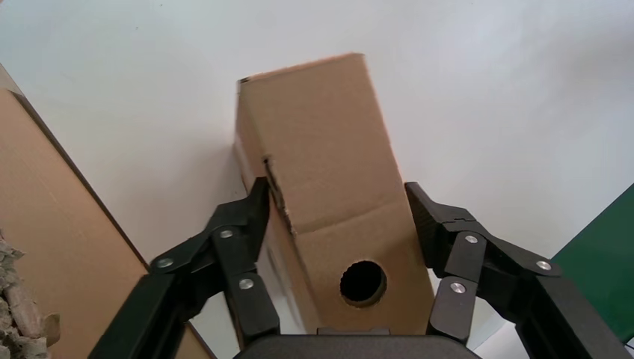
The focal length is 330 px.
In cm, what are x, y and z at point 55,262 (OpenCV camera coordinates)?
(-17.3, 5.3, 21.3)

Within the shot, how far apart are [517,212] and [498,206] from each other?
0.131 feet

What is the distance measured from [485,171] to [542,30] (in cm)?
22.1

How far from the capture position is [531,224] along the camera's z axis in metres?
0.49

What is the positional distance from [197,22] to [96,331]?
0.941 feet

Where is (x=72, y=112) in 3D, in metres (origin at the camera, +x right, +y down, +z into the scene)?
(-0.231, -0.067, 0.305)

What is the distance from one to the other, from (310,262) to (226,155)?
250mm

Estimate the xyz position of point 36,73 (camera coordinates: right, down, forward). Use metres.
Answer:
(-0.256, -0.100, 0.293)

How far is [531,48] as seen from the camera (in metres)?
0.46

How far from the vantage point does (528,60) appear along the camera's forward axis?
0.46 m

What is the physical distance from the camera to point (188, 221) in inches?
13.69

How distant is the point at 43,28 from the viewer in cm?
29.1

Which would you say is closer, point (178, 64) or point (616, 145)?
point (178, 64)

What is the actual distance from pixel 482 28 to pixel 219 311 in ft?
1.61

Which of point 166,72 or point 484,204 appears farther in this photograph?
point 484,204

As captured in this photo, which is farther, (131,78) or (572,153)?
(572,153)

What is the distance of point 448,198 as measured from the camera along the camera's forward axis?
0.45 metres

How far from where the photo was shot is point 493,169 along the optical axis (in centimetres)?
46.3

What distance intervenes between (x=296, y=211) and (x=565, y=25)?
565 millimetres

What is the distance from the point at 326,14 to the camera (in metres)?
0.37

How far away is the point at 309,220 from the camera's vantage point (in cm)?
12.8
